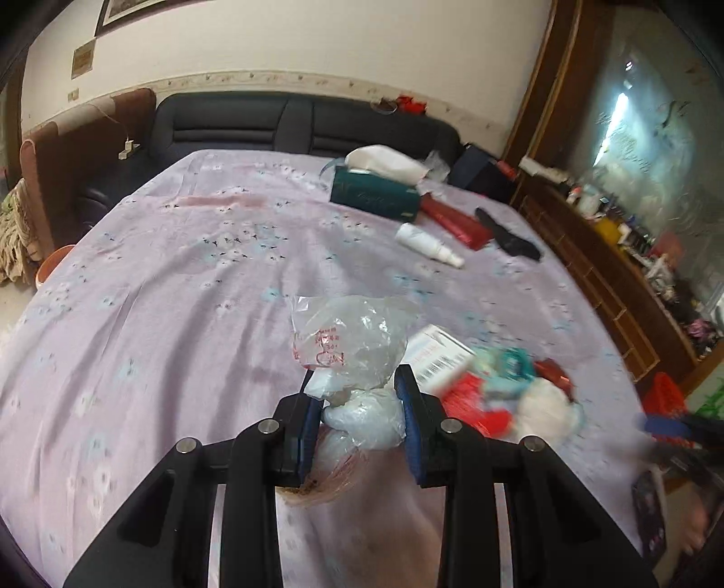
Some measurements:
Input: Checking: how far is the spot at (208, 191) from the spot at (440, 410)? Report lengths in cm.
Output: 46.5
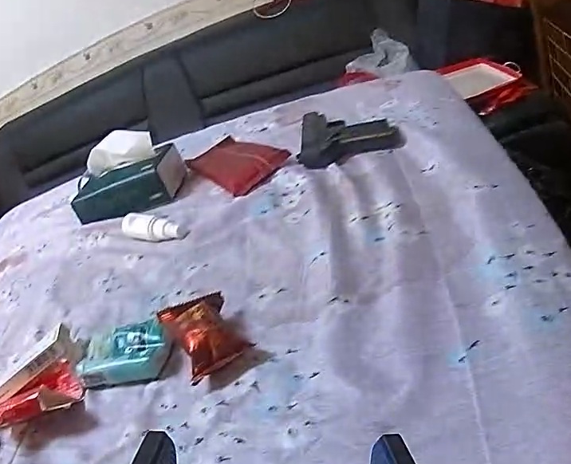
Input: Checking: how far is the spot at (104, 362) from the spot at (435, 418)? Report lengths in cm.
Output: 24.7
